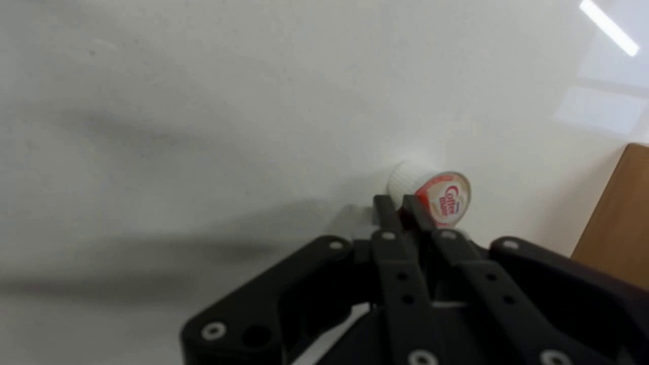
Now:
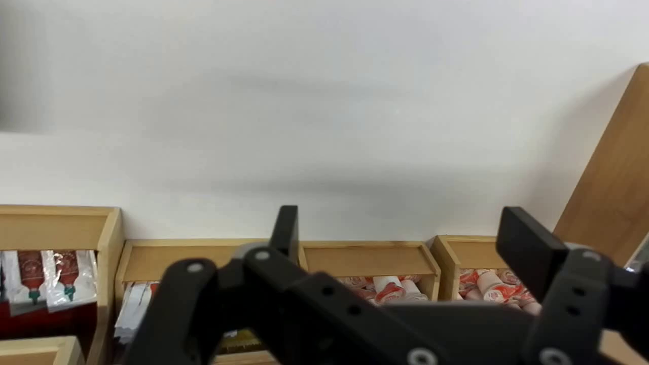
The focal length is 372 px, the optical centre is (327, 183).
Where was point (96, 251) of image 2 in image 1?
out of view
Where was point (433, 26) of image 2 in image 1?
[438, 18]
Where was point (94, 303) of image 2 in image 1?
out of view
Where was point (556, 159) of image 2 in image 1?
hidden
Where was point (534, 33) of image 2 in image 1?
[552, 73]
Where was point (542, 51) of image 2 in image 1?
[555, 104]
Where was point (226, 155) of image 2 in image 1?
out of view
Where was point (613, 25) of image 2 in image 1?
[620, 86]
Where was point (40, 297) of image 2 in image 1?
out of view
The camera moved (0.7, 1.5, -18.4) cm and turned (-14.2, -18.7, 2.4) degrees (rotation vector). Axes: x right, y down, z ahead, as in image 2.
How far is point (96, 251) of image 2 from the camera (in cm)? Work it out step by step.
Same point in image 1: out of view, so can't triangulate
Depth by eye ~ 32.2 cm
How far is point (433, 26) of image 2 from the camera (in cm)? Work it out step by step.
Same point in image 1: (438, 18)
Lens distortion: small
Without the rotation = (438, 18) rotated by (14.2, 18.7, -2.4) degrees = (617, -168)
Shift in y = -168 - 26 = -194 px
Pixels from centre = -168 - 183 = -351 px
Depth = (focal length * move down - pixels from centre * move ahead) / shift = (372 * 1.5 - (-351) * (-18.4)) / (-194) = (558 - 6458.4) / (-194) = -5900.4 / (-194) = 30.4 cm
